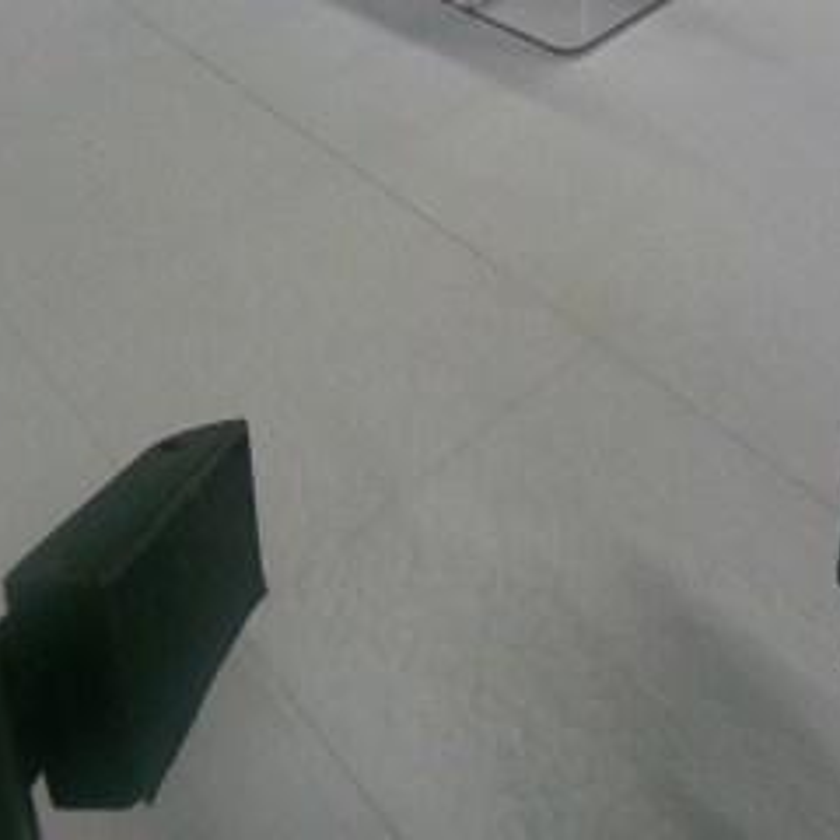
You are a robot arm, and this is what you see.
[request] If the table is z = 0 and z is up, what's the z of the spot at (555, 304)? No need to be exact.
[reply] around 0 inches
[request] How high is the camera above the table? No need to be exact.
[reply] around 5 inches
